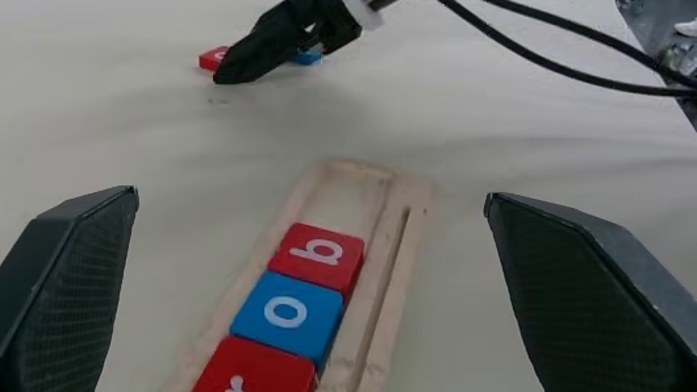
The real width of the blue block at (292, 316) is roughly 33 mm.
